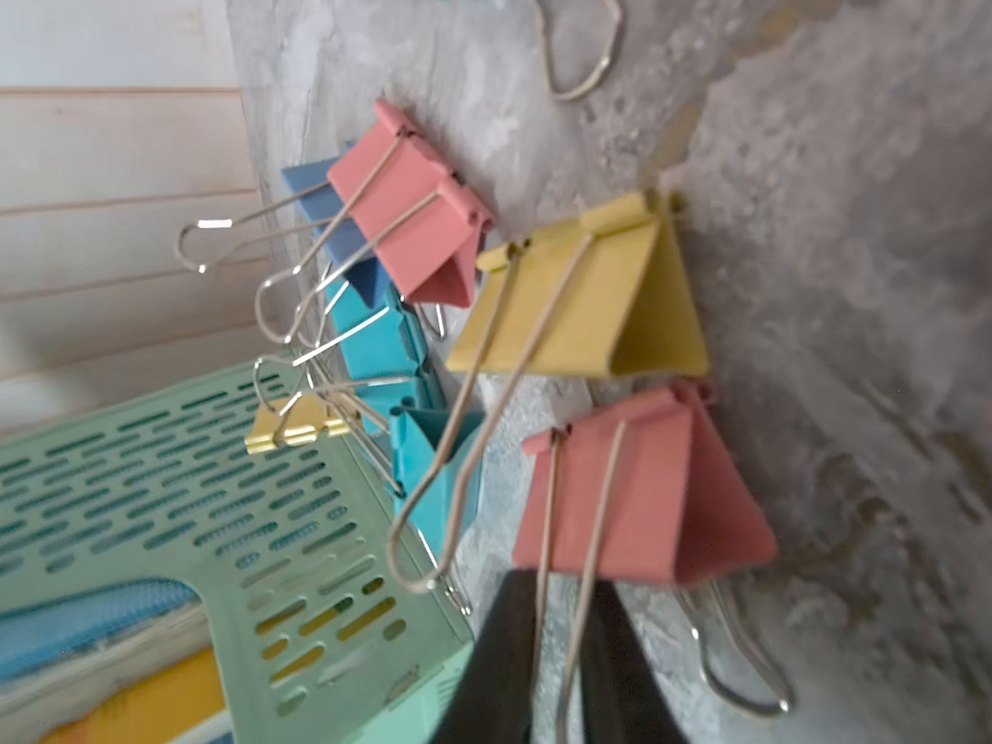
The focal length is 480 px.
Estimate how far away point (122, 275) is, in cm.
37.2
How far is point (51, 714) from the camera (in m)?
0.186
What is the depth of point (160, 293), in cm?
39.8
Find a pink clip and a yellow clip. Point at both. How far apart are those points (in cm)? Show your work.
Pink clip: pixel (428, 251), depth ~ 11.1 cm
Yellow clip: pixel (624, 320), depth ~ 6.4 cm
Difference across the image ~ 4.2 cm
Depth difference = 11.1 - 6.4 = 4.7 cm
Distance = sqrt(difference across the image**2 + depth difference**2) = sqrt(4.2**2 + 4.7**2) = 6.3 cm
